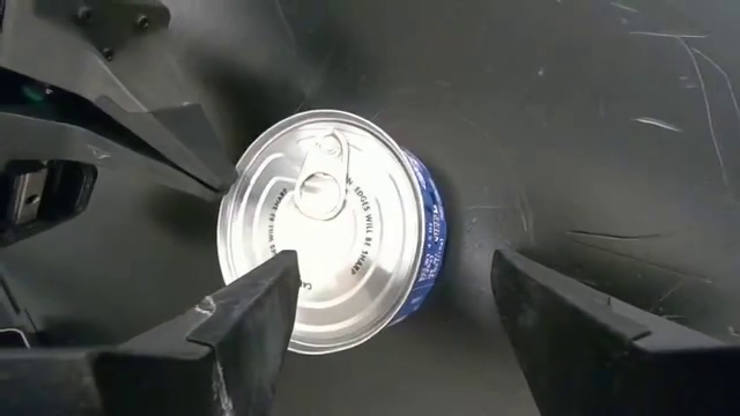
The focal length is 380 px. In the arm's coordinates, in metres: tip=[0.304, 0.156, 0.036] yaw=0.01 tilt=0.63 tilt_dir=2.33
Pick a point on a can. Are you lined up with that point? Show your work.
Can: at (325, 225)
Where the gripper would land, going straight down: (412, 267)
Gap right in the picture ≈ -0.031 m
Gap up in the picture ≈ 0.013 m
Picture right, in the arm's axes = (cos(yaw), sin(yaw)) = (cos(0.01), sin(0.01)) = (1.000, 0.010)
Picture up, in the arm's axes = (-sin(yaw), cos(yaw)) = (-0.010, 1.000)
Move = gap right · picture right + gap up · picture up = -0.031 · (1.000, 0.010) + 0.013 · (-0.010, 1.000) = (-0.031, 0.013) m
Goal = tip + move = (0.304, 0.156) + (-0.031, 0.013) = (0.273, 0.169) m
Distance to move = √((-0.031)² + 0.013²) = 0.034 m
Lined up (within 0.02 m)? 0.034 ≥ 0.02, so no
